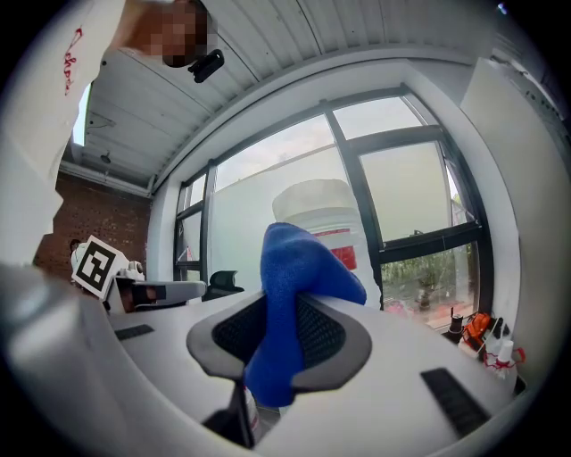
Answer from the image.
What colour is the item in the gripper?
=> Blue.
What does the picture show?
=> A gripper's dark jaws hold a blue, cloth-like item over a white surface, with large windows behind.
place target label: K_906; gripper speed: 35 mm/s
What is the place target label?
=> The place target label is K_906.
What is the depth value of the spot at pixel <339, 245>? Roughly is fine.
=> 0.3 meters
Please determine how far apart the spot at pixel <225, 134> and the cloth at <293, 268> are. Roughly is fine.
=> 1.9 meters
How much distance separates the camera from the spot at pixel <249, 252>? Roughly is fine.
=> 1.3 meters
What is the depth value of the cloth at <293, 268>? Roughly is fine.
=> 0.1 meters
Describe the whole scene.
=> A fisheye view shows a gripper holding a soft blue item in front of a white container with a red label. Large dark-framed windows fill the background, with greenery outside at the lower right. A person in a white top stands at the upper left, and a black-and-white square marker is visible below them.
